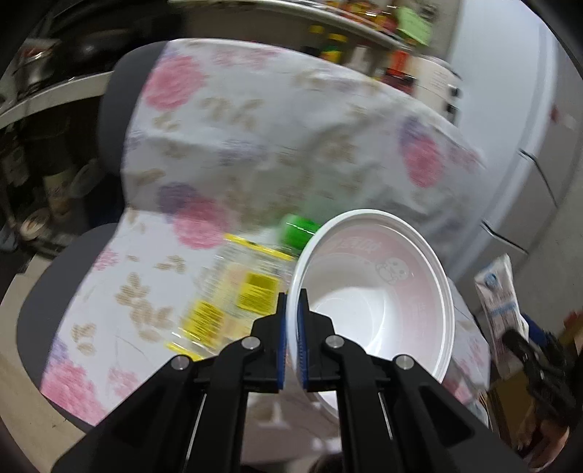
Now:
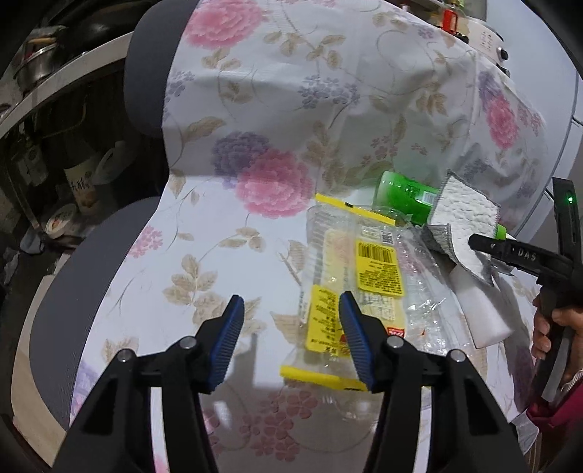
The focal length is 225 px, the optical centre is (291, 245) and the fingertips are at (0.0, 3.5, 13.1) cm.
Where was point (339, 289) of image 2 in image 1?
[219, 305]
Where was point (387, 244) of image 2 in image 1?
[273, 275]
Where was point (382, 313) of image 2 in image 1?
[247, 323]
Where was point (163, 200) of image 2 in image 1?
[120, 228]
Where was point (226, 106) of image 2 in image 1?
[167, 160]
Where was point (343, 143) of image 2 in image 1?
[254, 193]
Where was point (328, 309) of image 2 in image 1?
[205, 316]
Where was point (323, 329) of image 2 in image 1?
[197, 326]
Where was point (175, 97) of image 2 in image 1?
[132, 150]
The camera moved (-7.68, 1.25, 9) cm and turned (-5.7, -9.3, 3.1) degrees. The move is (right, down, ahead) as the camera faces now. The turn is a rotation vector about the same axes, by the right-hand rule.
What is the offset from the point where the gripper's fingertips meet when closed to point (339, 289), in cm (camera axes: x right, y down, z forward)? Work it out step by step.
Match in image 1: (219, 305)
Lens distortion: too large to triangulate
Depth by eye ≈ 17.3 cm
Right of the camera ≈ 3.8 cm
Down from the camera ≈ 3.5 cm
Offset = (right, down, depth) − fingertips = (3.8, 3.5, 17.3) − (0.0, 3.5, 13.1) = (3.8, 0.0, 4.2) cm
Would closing now pinch that exact spot? no
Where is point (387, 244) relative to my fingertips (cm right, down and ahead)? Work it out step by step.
Match in image 1: (273, 275)
Lens distortion: too large to triangulate
Depth by eye ≈ 23.4 cm
Right of the camera ≈ 10.7 cm
Down from the camera ≈ -0.1 cm
Offset = (right, down, depth) − fingertips = (10.7, -0.1, 23.4) − (0.0, 3.5, 13.1) = (10.7, -3.6, 10.3) cm
Would closing now pinch that exact spot? no
